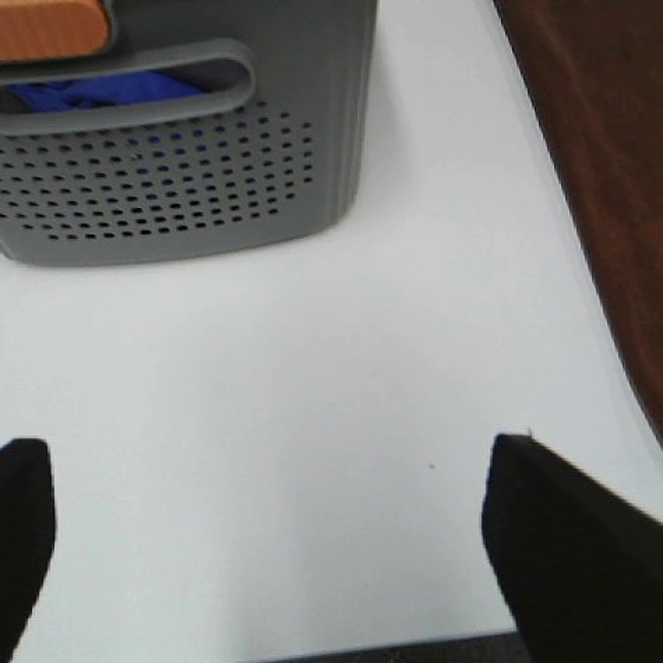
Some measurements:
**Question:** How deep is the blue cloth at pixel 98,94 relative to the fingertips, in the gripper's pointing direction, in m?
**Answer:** 0.217

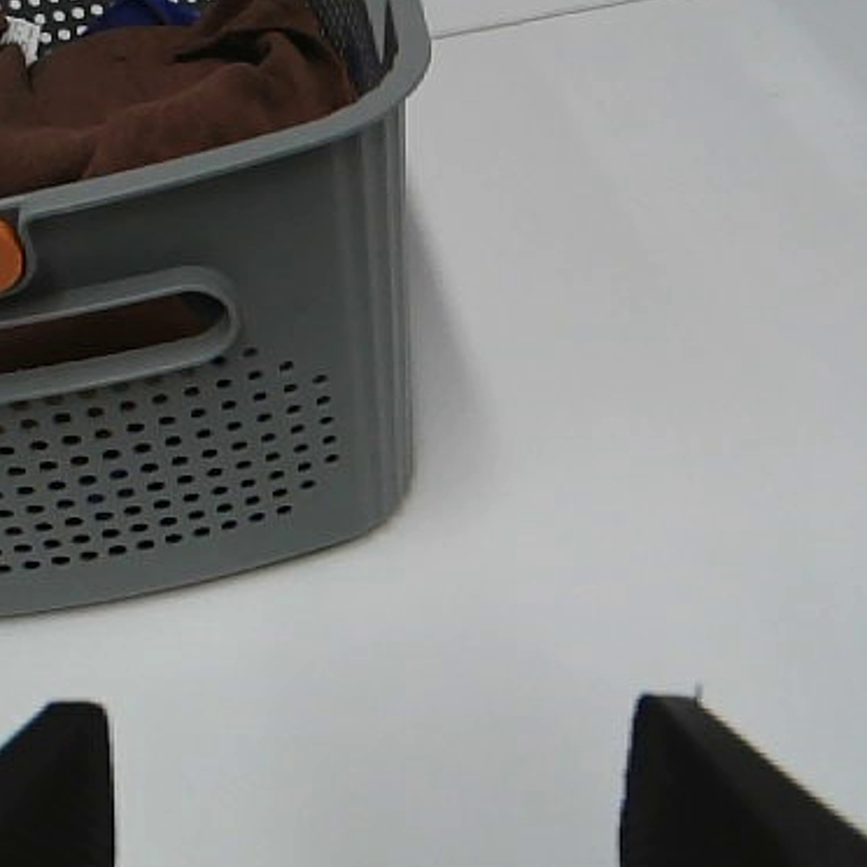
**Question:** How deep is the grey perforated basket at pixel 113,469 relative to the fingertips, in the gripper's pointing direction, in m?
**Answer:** 0.261

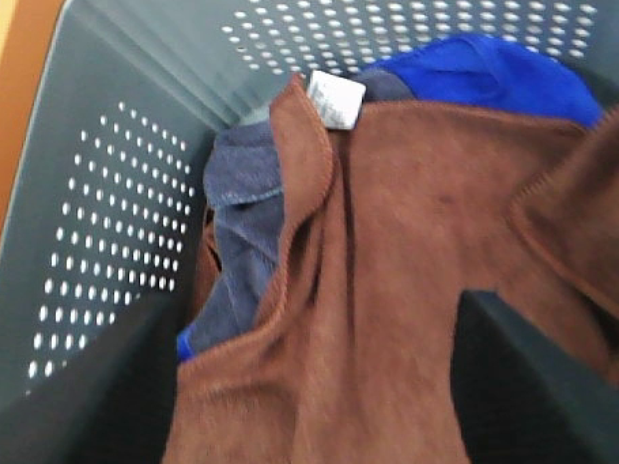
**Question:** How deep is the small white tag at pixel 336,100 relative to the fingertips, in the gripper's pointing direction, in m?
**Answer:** 0.215

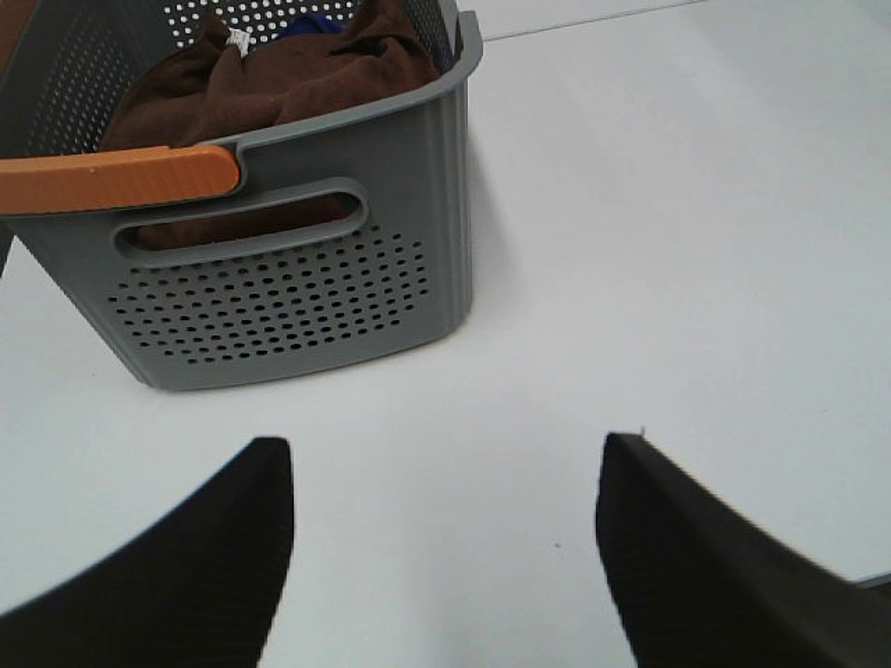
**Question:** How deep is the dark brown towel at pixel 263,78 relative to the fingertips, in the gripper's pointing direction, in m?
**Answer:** 0.417

